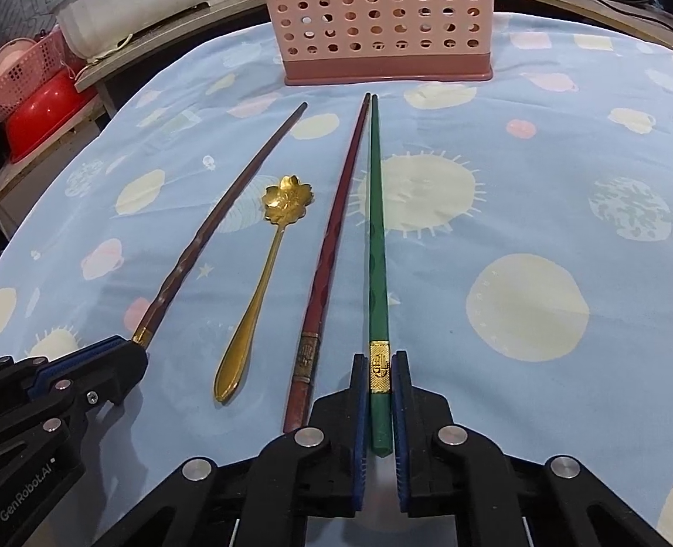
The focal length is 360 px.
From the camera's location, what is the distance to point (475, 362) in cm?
12.1

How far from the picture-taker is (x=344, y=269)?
0.523 feet

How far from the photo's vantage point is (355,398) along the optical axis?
0.313ft

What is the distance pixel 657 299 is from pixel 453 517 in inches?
4.85

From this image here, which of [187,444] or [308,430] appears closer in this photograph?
[308,430]

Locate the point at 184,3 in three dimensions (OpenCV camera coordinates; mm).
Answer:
(-318, -521, 521)

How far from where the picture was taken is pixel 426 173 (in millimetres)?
188

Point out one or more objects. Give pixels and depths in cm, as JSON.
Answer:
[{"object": "green chopstick", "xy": [376, 247], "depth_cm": 15.9}]

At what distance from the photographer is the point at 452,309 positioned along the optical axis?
13.6 cm

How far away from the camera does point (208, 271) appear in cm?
17.6

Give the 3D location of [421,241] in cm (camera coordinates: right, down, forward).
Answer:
(3.8, -1.5, 16.0)

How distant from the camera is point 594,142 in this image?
0.176 metres

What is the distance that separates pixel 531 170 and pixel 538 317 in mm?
93

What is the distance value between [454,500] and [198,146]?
0.913ft

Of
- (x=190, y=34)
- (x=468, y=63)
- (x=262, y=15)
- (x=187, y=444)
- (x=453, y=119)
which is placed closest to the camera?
(x=187, y=444)

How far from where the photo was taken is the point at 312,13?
237mm

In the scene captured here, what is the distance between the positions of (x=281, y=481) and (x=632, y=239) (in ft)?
0.581

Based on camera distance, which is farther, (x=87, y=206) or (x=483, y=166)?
(x=87, y=206)
